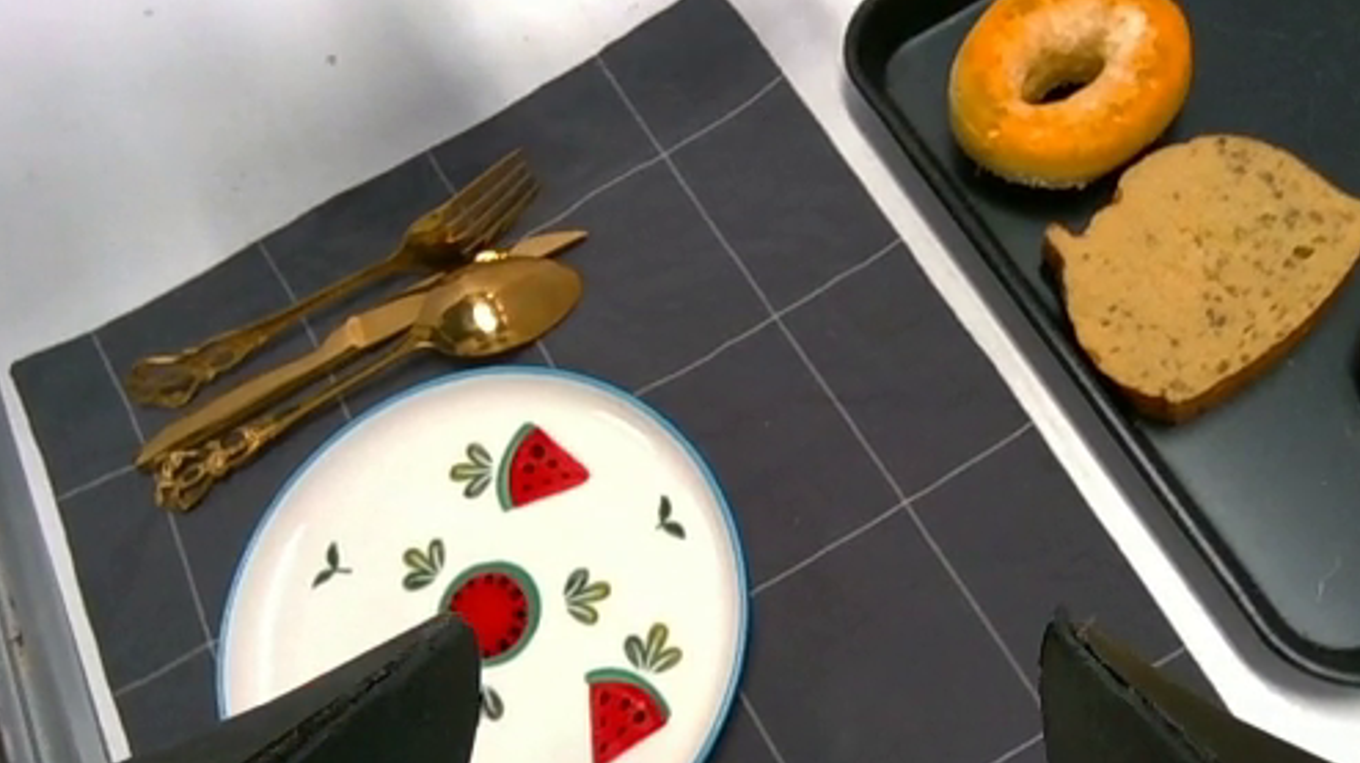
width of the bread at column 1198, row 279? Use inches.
~4.3 in
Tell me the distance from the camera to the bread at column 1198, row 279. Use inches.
~15.3 in
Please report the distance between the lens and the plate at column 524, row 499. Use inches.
~16.7 in
